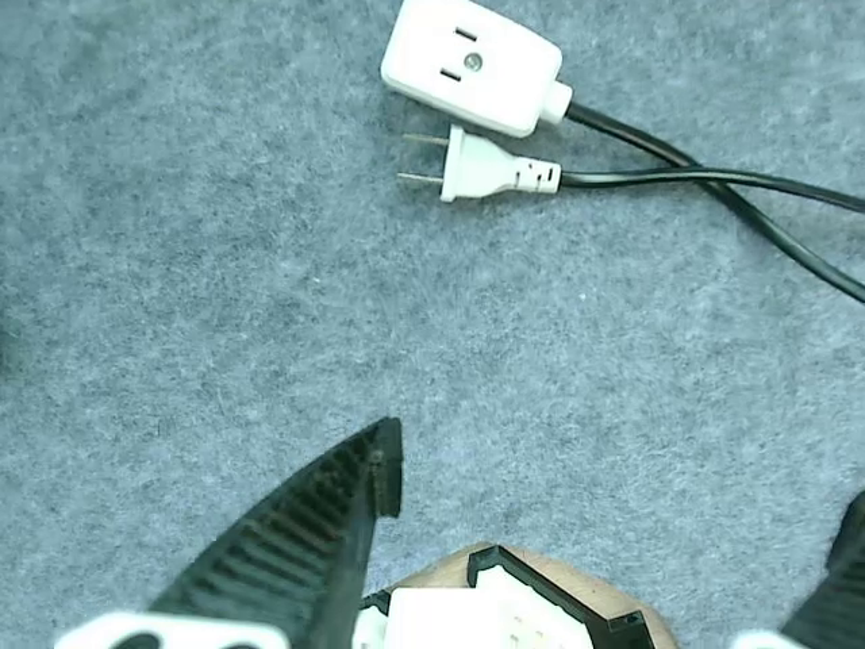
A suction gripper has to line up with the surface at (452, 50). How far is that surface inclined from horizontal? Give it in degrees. 5
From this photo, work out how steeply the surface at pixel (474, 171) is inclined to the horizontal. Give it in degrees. 12
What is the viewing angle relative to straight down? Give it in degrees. 16
